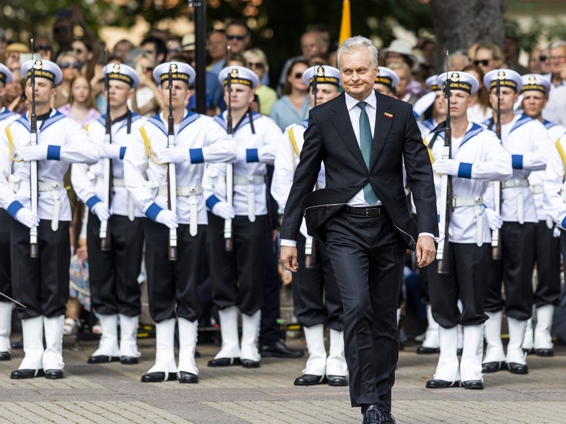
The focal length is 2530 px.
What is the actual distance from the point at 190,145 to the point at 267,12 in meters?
17.7

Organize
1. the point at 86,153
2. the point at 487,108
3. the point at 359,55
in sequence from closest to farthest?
the point at 359,55 < the point at 86,153 < the point at 487,108

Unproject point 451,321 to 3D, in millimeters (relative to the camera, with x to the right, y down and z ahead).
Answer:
(1229, 799, 18510)

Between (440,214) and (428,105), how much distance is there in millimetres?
3308

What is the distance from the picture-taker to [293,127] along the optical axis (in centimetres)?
1913

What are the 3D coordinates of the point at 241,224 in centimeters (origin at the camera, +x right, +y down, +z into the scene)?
(-34, 10, 2067)

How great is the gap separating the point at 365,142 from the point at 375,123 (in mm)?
123

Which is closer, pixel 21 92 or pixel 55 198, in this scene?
pixel 55 198

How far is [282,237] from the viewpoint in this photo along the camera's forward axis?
14.4 m

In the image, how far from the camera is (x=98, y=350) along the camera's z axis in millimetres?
20786

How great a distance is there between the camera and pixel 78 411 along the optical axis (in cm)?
1594

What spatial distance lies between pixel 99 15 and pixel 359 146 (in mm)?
34464

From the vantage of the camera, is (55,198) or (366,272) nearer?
(366,272)

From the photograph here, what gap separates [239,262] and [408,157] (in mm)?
6573

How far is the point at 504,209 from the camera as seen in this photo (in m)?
20.5

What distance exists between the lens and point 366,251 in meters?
14.2

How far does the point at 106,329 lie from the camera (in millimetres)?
20786

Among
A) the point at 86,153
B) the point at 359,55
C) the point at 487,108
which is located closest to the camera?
the point at 359,55

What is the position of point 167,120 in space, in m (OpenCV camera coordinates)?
(-0.86, -0.68, 18.93)

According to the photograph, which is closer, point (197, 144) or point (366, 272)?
point (366, 272)

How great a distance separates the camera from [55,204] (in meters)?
19.1

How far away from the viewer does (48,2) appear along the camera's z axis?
157 ft

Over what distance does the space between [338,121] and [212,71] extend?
11700 mm
